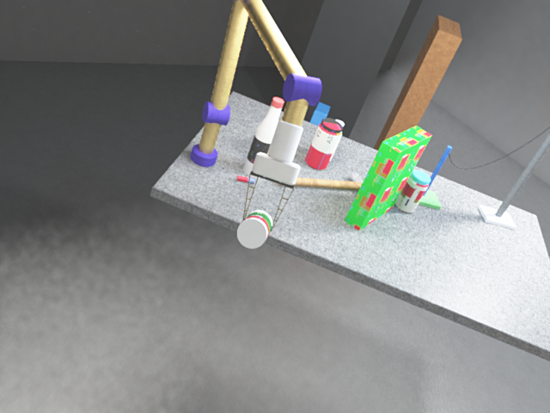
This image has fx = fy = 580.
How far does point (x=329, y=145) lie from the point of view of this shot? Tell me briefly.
About 173 cm from the camera.

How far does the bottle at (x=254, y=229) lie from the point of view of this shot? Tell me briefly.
About 111 cm from the camera.

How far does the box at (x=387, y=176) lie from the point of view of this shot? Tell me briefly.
About 148 cm from the camera.

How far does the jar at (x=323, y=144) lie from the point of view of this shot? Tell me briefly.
About 172 cm from the camera.

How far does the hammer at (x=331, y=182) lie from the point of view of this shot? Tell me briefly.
About 170 cm from the camera.

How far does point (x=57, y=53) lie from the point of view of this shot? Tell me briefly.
About 352 cm from the camera.

